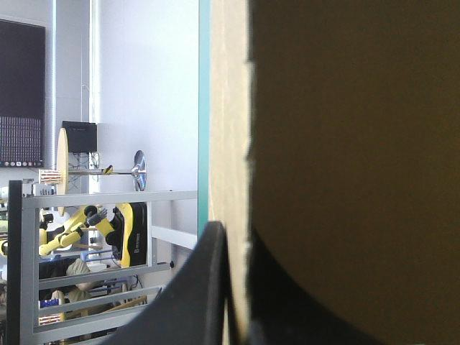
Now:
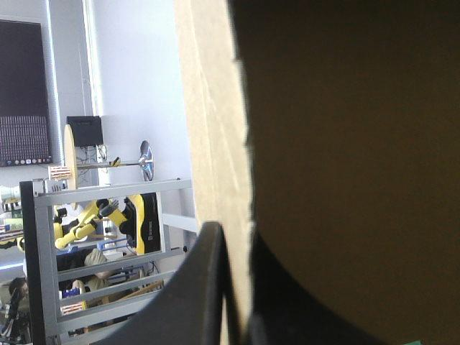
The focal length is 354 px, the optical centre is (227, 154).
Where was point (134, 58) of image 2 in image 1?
[136, 68]
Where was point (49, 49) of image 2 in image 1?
[51, 53]
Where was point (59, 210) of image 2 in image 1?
[45, 216]
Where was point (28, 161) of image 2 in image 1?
[18, 163]
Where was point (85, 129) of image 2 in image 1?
[79, 134]
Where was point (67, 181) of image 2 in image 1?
[57, 186]
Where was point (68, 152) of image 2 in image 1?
[61, 156]
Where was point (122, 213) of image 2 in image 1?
[110, 222]
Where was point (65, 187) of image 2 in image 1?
[53, 192]
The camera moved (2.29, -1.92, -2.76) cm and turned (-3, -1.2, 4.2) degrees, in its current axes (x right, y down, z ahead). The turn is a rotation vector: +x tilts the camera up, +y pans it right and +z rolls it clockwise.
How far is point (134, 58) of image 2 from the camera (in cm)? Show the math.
Same point in image 1: (136, 68)
Lens distortion: small
With the camera's turn undone = (136, 68) rotated by (3, 1.2, -4.2) degrees = (136, 55)
Shift in y = 55 - 58 = -3 px, too small to triangulate
Depth by eye ≈ 334.3 cm
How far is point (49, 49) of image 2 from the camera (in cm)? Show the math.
Same point in image 1: (51, 53)
Lens distortion: small
With the camera's turn undone = (51, 53) rotated by (3, 1.2, -4.2) degrees = (50, 47)
Shift in y = 47 - 49 = -2 px, too small to triangulate
Depth by eye ≈ 450.1 cm
